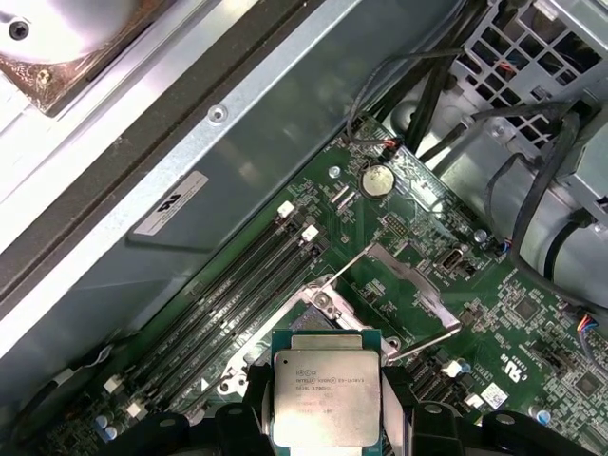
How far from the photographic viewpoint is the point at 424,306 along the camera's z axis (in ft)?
0.772

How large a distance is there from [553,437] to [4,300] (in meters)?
0.141

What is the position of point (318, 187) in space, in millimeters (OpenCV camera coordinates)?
(9, -29, 242)

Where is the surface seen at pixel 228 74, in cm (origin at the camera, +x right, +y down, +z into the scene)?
(-1.9, -4.0, 9.5)

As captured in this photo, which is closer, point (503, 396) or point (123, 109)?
point (503, 396)

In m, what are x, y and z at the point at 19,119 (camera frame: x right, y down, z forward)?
(-0.209, -0.084, 0.272)

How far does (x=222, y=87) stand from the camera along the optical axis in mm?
95

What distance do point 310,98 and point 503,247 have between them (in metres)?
0.150

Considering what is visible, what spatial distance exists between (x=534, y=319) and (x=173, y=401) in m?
0.232

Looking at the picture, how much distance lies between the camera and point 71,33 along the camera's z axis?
0.850 feet

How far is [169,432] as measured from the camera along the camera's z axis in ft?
0.318

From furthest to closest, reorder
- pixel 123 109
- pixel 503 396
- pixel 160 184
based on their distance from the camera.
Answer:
pixel 123 109, pixel 503 396, pixel 160 184

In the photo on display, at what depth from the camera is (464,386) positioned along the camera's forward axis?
0.225m

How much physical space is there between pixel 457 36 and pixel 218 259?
0.666ft

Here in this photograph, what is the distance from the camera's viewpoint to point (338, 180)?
0.794 feet

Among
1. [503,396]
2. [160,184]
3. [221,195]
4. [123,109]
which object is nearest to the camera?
[160,184]

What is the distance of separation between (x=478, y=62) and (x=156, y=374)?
0.278 m

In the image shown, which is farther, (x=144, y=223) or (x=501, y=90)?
(x=501, y=90)

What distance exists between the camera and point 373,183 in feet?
0.776

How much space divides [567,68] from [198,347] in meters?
0.256

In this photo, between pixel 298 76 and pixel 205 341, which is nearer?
pixel 298 76

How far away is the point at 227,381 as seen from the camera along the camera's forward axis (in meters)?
0.234

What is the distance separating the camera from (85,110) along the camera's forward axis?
272mm
